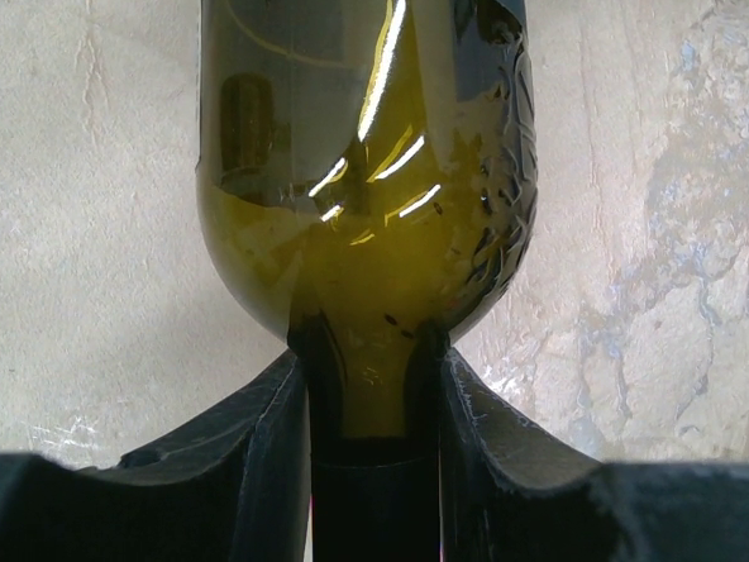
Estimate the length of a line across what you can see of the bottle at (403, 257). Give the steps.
Real size ≈ 6.2 cm
Opposite edges: (211, 257), (521, 257)
Size in pixels = 521 - 211 = 310 px
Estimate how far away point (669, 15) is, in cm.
26.9
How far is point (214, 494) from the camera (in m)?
0.063
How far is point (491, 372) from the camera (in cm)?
22.6
